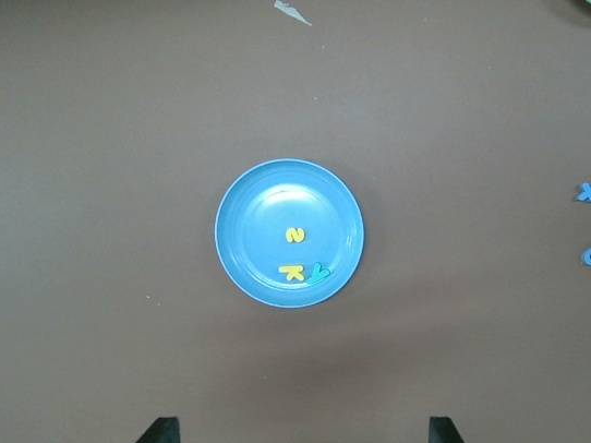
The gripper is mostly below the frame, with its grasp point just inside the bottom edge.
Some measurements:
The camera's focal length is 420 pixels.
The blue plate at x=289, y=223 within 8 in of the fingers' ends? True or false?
false
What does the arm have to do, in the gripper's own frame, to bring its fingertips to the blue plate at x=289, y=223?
left by 1.9 in, then up by 3.3 in, then forward by 16.5 in
